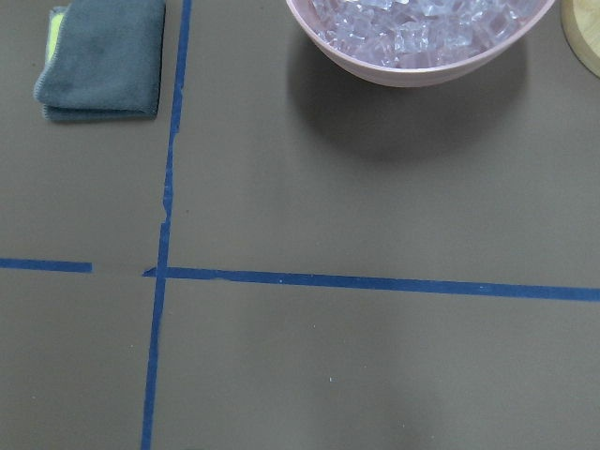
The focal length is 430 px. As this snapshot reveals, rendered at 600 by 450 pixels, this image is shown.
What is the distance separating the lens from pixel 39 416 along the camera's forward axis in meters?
0.405

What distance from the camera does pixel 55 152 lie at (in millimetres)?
434

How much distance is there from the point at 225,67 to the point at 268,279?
0.205 metres

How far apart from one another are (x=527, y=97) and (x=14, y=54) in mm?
505

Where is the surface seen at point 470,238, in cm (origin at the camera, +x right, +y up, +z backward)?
(13.8, -1.2, -35.4)

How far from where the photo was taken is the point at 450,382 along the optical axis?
0.344 m

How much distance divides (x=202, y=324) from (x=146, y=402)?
0.086 m

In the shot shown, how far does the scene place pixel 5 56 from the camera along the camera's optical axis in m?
0.457

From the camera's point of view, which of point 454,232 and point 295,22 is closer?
point 454,232

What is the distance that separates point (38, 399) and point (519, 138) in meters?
0.491

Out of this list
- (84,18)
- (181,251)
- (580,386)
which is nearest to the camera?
(580,386)

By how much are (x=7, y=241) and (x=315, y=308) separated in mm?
317

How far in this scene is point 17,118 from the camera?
446 millimetres

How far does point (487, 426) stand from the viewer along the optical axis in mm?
336

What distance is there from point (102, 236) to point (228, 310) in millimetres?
144

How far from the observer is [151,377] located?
15.35 inches

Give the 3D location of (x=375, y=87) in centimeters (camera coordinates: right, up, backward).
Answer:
(6.6, 12.0, -38.3)

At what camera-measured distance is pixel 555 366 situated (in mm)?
332

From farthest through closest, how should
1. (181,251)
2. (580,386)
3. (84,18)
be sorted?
(84,18)
(181,251)
(580,386)

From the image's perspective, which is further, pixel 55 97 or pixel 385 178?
pixel 55 97

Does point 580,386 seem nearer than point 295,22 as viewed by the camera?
Yes

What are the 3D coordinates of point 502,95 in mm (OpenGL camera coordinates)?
(169, 108, -362)

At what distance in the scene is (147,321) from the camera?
396 millimetres
